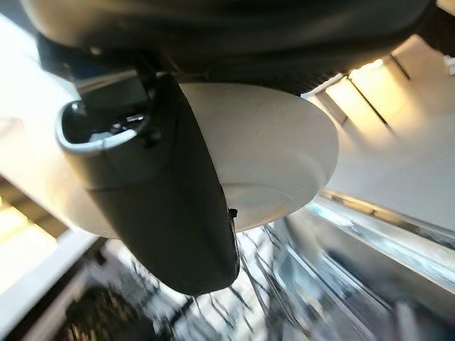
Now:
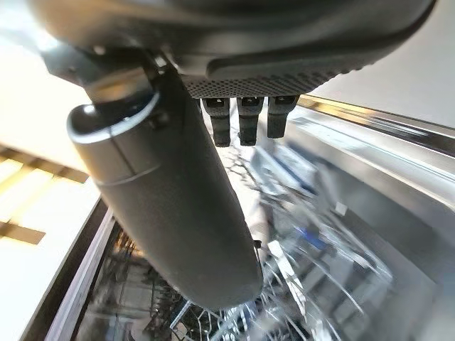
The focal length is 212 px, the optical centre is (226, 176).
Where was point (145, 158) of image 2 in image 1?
moved
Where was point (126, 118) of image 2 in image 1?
moved
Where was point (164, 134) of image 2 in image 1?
on the gripper
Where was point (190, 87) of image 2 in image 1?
on the gripper
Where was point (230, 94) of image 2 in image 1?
on the gripper
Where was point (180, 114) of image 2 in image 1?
on the gripper
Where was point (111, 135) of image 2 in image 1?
moved
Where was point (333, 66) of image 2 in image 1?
on the gripper
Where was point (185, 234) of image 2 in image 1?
moved
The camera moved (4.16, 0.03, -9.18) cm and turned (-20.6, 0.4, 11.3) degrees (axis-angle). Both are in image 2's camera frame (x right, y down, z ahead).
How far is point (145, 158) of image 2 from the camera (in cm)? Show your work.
In image 1: it moved, so can't triangulate
Depth by eye: about 5.6 cm
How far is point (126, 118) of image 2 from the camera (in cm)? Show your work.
In image 1: it moved, so can't triangulate
Depth by eye: about 5.2 cm
